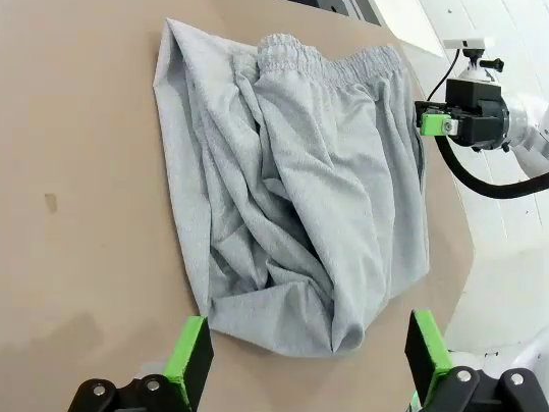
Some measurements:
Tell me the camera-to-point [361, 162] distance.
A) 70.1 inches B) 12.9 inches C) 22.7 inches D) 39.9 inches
B
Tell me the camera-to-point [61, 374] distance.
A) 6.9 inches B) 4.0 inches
A
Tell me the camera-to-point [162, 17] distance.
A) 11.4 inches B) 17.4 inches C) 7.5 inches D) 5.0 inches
A
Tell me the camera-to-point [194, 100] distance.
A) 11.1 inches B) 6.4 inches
A
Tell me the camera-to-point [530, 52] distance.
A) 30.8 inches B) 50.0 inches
B
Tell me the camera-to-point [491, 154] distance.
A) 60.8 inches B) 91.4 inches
A
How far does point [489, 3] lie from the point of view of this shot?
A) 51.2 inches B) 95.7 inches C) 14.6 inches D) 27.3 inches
A
